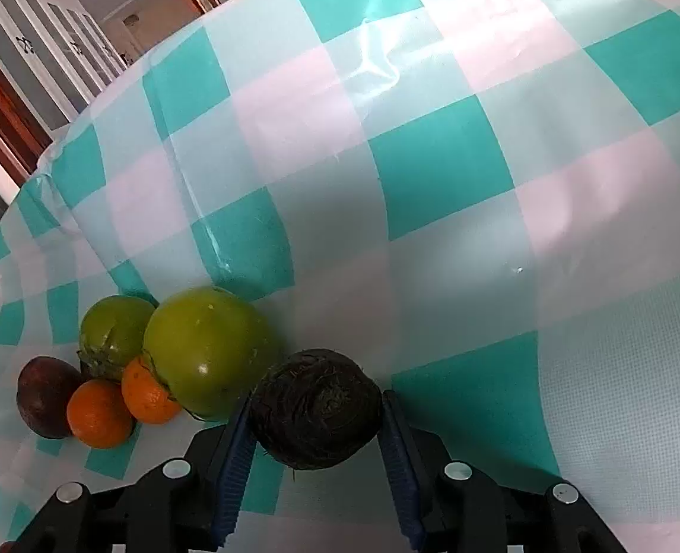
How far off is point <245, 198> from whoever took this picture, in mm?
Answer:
Close to 185 mm.
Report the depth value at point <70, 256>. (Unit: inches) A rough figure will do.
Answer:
I'd estimate 10 in.
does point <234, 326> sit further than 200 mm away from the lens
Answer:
Nope.
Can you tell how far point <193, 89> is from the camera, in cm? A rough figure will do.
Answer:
Around 18 cm.
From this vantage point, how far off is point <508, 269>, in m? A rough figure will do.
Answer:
0.10 m or so.
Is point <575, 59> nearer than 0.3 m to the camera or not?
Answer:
Yep.
